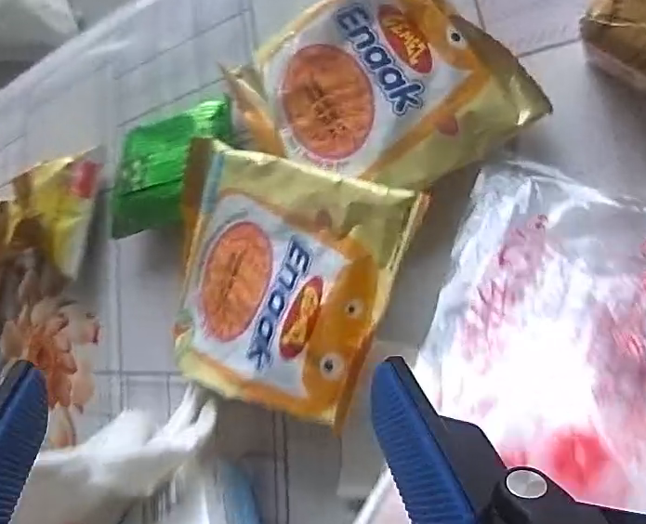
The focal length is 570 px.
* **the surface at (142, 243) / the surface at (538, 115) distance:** 20.5 centimetres
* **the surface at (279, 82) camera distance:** 22.3 centimetres
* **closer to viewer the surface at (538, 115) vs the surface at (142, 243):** the surface at (538, 115)
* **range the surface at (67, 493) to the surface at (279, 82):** 17.9 centimetres
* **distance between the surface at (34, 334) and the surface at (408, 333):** 25.5 centimetres
